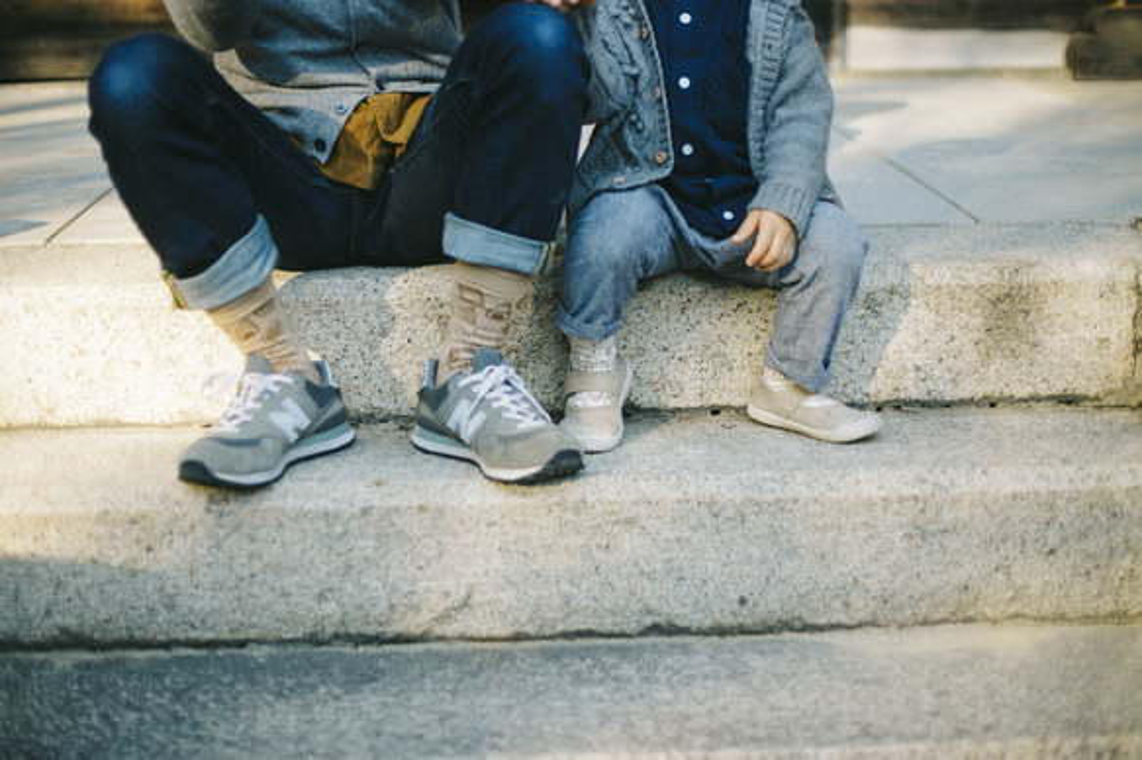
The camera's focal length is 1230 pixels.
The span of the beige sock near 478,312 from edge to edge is 8 centimeters.
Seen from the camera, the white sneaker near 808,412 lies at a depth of 166 centimeters.
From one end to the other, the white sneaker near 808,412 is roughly 18 centimeters.
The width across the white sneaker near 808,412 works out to 6 centimeters.
